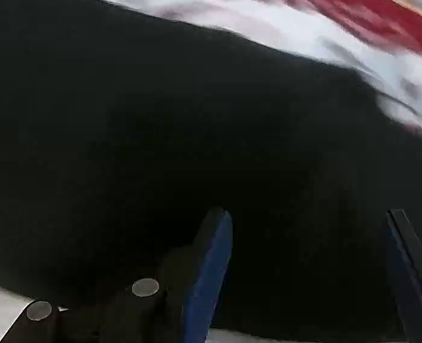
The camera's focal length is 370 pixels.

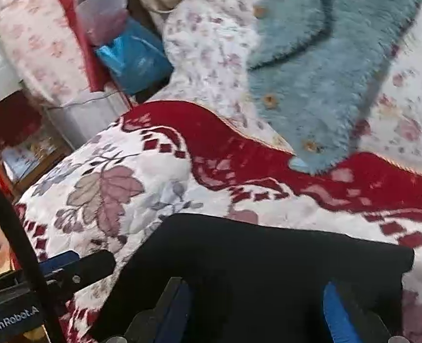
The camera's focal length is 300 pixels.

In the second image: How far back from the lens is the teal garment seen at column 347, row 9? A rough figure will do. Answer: 38 centimetres
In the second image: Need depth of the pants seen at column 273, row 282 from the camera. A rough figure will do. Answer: 19 centimetres
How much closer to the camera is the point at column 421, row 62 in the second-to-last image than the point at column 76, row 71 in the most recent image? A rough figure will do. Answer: 106 centimetres
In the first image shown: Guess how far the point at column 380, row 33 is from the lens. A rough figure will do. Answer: 30 centimetres
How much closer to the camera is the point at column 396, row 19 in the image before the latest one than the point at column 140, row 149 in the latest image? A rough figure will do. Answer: 25 centimetres
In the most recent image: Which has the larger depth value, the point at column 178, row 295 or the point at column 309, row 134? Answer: the point at column 309, row 134
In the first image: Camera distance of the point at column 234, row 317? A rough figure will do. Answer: 15 centimetres
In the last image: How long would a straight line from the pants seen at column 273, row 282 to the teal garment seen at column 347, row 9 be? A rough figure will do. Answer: 41 centimetres
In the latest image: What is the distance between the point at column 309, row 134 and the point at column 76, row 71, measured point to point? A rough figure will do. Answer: 130 centimetres
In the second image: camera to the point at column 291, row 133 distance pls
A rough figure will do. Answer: 51 centimetres
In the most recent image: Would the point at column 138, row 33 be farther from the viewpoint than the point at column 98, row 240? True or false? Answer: true
